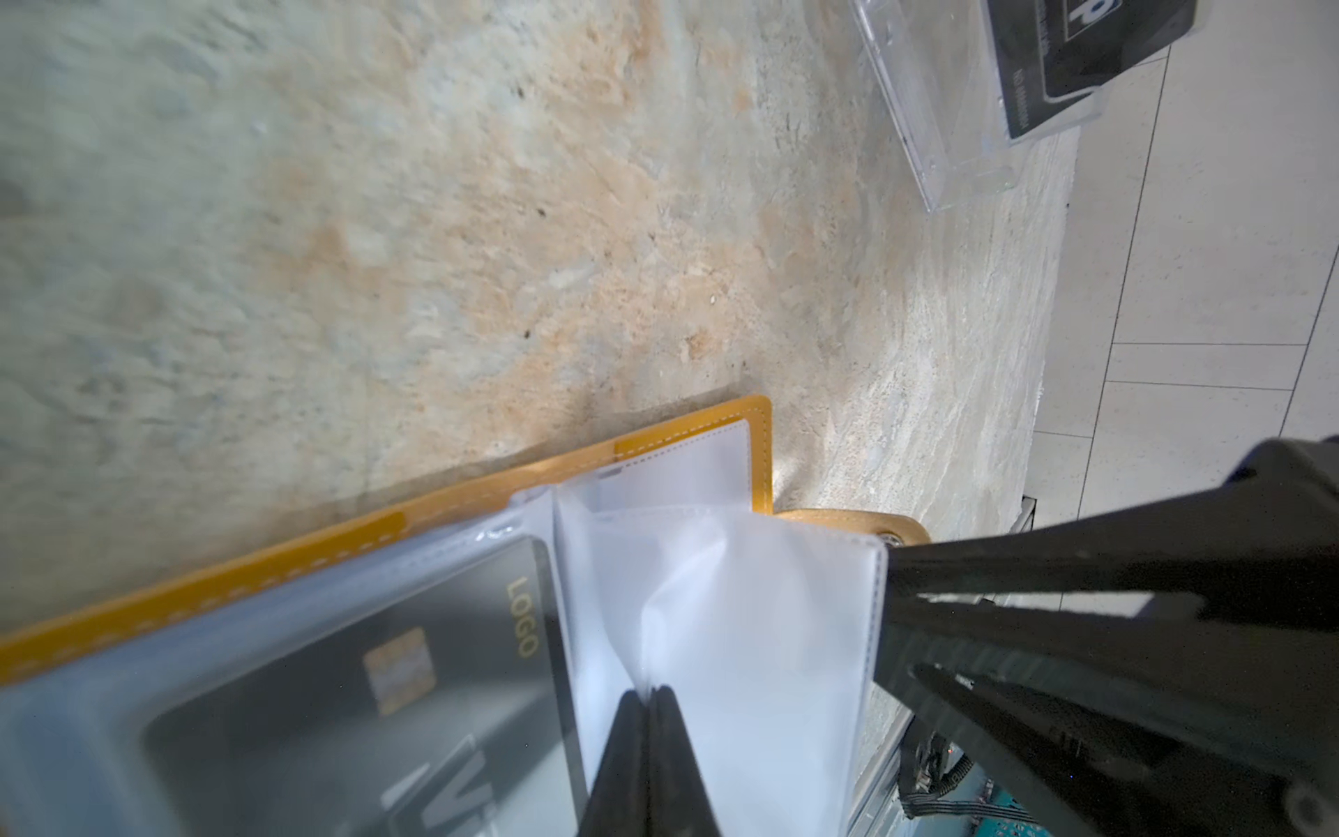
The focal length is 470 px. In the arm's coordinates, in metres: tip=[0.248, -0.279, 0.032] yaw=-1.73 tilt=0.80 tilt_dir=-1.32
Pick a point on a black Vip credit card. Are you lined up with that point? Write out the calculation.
Black Vip credit card: at (1067, 44)
Going straight down, the gripper lands at: (622, 682)
Error right in the image ~ 0.173 m
Error up in the image ~ 0.164 m
Image right, in the arm's axes = (cos(yaw), sin(yaw)) = (cos(-1.73), sin(-1.73)) = (-0.159, -0.987)
Image up, in the arm's axes = (-sin(yaw), cos(yaw)) = (0.987, -0.159)
Move = error right * image right + error up * image up = 0.173 * (-0.159, -0.987) + 0.164 * (0.987, -0.159) = (0.134, -0.197) m
Goal = tip + move = (0.248, -0.279) + (0.134, -0.197) = (0.382, -0.476) m
Distance to move = sqrt(0.134**2 + (-0.197)**2) = 0.238 m
Lined up (within 0.02 m)? 0.238 >= 0.02, so no
